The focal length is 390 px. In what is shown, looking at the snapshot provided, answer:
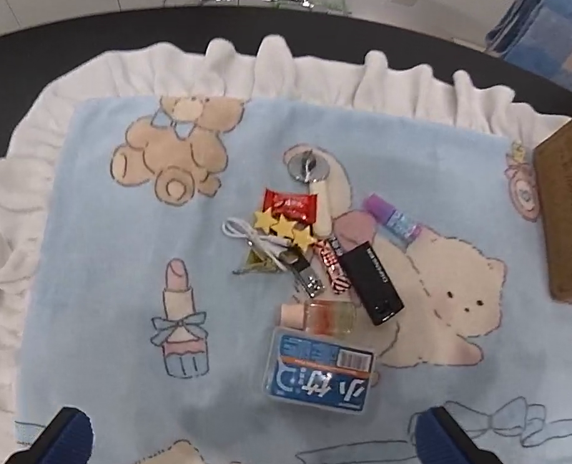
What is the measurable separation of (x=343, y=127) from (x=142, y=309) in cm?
26.6

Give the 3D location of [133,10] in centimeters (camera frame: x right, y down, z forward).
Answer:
(-20.0, -32.2, 44.4)

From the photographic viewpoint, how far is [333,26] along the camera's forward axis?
0.463 metres

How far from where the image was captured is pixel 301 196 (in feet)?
1.130

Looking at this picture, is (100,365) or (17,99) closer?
(100,365)

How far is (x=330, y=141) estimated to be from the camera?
38.2cm

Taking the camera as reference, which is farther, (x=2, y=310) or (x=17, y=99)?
(x=17, y=99)

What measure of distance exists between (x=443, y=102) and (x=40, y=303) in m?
0.489

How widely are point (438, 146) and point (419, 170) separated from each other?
0.047 metres

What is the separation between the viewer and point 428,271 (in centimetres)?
34.8

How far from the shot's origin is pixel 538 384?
32.2 centimetres

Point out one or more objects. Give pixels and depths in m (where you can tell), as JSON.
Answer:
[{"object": "blue plastic box", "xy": [320, 378], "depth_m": 0.273}, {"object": "purple-capped tube", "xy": [392, 218], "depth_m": 0.347}, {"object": "blue bear-print cloth", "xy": [122, 323], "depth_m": 0.291}, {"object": "red candy wrapper", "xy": [291, 207], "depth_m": 0.338}, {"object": "nail clipper", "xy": [305, 270], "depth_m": 0.323}, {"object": "small clear bottle", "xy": [320, 317]}]

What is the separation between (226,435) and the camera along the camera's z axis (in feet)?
0.899

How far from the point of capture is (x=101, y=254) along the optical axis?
1.014ft

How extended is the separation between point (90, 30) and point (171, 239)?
35.1cm

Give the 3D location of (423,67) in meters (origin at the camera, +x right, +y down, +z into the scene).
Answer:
(0.168, -0.207, 0.421)

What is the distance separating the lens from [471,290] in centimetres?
34.8

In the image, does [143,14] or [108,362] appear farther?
[143,14]
